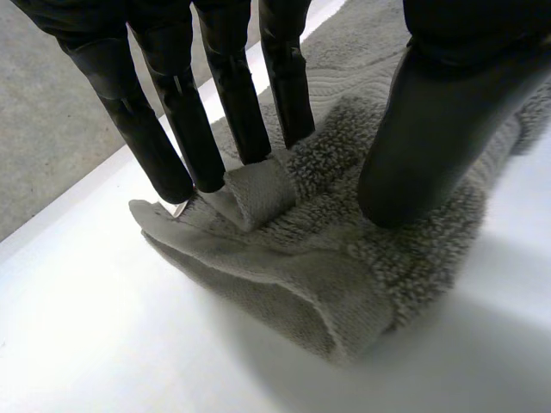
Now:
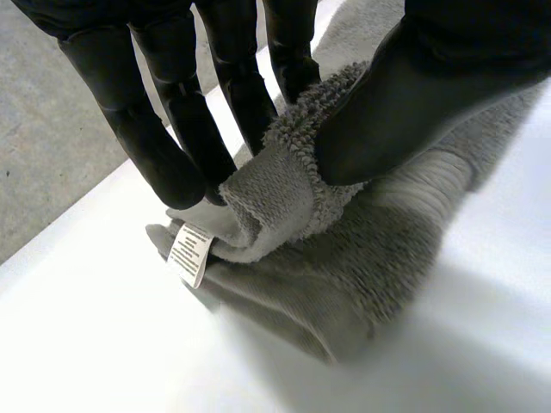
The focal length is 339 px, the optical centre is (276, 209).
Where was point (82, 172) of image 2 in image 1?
[69, 162]
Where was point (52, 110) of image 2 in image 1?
[37, 95]
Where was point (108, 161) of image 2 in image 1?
[97, 151]
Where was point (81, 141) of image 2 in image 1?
[69, 129]
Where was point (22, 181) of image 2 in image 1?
[4, 170]
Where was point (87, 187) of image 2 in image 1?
[75, 177]
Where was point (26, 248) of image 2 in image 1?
[6, 241]
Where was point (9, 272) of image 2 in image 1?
out of view
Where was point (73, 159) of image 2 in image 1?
[60, 148]
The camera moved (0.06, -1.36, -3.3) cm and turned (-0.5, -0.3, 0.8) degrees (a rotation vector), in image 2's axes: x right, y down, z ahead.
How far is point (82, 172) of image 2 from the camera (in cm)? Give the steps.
Match in image 1: (69, 162)
Lens distortion: small
Without the rotation = (69, 162) rotated by (0.5, 0.3, -0.8) degrees = (71, 162)
Shift in x = 71 − 82 = -11 px
Pixels from centre = 71 − 276 = -205 px
Depth = (focal length × move right − pixels from centre × move ahead) ÷ shift = (339 × 0.06 − (-205) × (-3.3)) ÷ (-11) = (20.34 − 676.5) ÷ (-11) = -656.16 ÷ (-11) = 59.7 cm
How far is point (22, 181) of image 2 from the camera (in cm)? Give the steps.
Match in image 1: (4, 170)
Lens distortion: small
Without the rotation = (4, 170) rotated by (0.5, 0.3, -0.8) degrees = (6, 171)
Shift in x = 6 − 22 = -16 px
Pixels from centre = 6 − 276 = -270 px
Depth = (focal length × move right − pixels from centre × move ahead) ÷ shift = (339 × 0.06 − (-270) × (-3.3)) ÷ (-16) = (20.34 − 891) ÷ (-16) = -870.66 ÷ (-16) = 54.4 cm
